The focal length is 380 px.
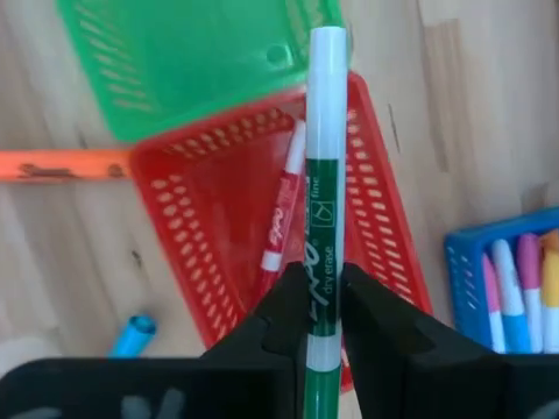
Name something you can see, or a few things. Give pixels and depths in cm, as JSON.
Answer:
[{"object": "green marker", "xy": [324, 186], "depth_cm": 9.1}]

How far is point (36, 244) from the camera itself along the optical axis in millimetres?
223

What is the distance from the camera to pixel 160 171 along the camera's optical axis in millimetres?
183

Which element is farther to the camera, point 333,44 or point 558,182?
point 558,182

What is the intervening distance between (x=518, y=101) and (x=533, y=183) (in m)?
0.055

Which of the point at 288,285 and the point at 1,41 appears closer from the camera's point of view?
the point at 288,285

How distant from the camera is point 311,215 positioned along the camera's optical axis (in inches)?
3.69

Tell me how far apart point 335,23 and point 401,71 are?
0.263 feet

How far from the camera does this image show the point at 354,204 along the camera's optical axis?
22.6cm

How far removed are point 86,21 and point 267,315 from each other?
0.165 m

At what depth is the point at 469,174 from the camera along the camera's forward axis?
0.242 meters

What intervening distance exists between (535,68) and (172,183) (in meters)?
0.236

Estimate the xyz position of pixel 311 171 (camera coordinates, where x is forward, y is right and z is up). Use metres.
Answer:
(0.093, 0.008, 0.009)

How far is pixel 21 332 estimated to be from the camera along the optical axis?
22.9 cm

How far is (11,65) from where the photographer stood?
0.208 meters

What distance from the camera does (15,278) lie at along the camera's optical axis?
22.5 cm

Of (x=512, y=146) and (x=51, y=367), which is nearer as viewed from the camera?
(x=51, y=367)

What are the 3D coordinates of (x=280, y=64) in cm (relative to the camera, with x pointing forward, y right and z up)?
(21.8, 0.0, 8.4)
